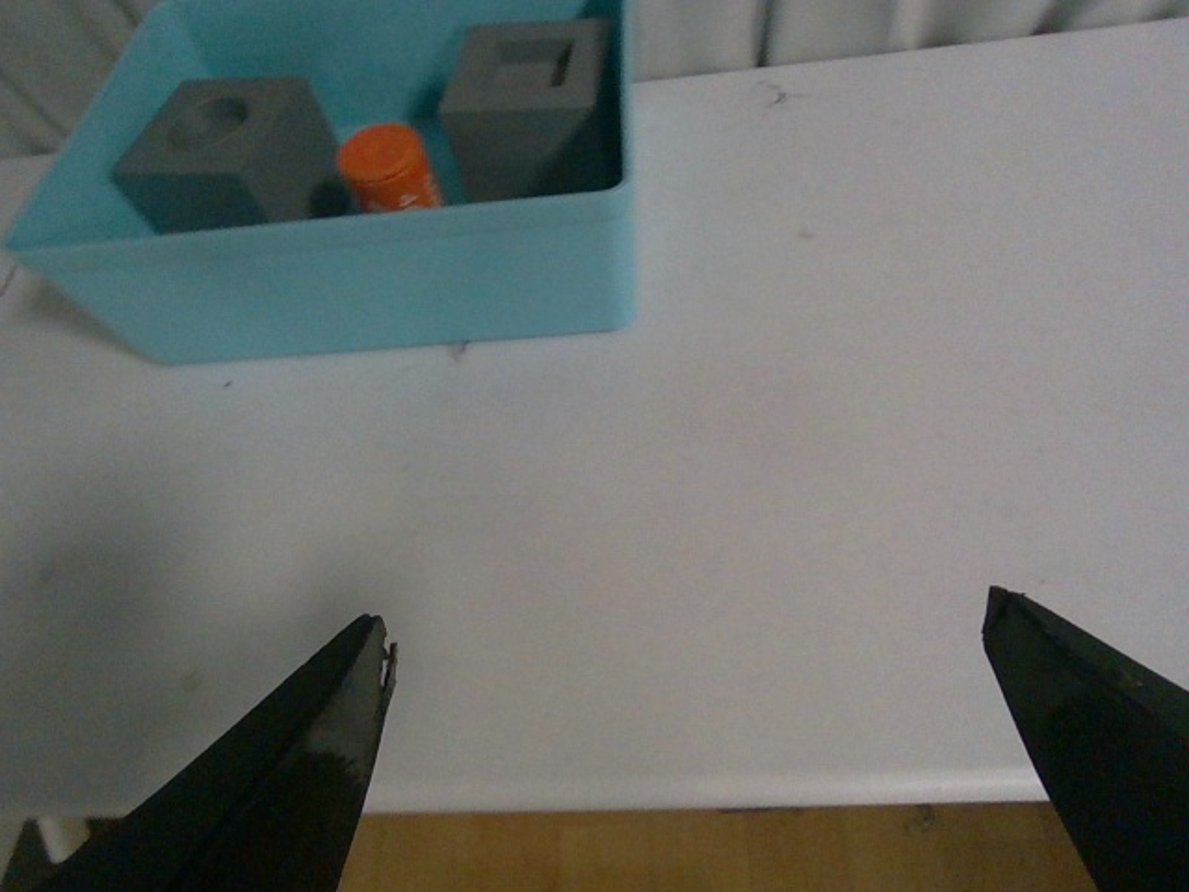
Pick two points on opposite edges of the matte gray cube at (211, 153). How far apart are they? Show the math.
Actual size ≈ 12.1 cm
Endpoints: (118, 163), (334, 140)
Apparent size = √((334 − 118)² + (163 − 140)²) = 217 px
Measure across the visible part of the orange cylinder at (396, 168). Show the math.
Actual size ≈ 4.2 cm
Endpoints: (351, 185), (426, 158)
Apparent size = √((426 − 351)² + (185 − 158)²) = 80 px
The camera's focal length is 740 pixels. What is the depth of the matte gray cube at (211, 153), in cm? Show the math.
Distance = focal length × actual size ÷ apparent size = 740 × 12.1 ÷ 217 = 41.3 cm
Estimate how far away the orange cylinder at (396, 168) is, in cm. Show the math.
Distance = focal length × actual size ÷ apparent size = 740 × 4.2 ÷ 80 = 38.9 cm
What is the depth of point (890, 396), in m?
0.381
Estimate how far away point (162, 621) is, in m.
0.358
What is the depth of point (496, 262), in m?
0.362
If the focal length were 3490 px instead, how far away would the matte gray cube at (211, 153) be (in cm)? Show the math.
Distance = focal length × actual size ÷ apparent size = 3490 × 12.1 ÷ 217 = 194.6 cm
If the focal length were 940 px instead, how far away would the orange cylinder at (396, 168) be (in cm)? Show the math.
Distance = focal length × actual size ÷ apparent size = 940 × 4.2 ÷ 80 = 49.4 cm
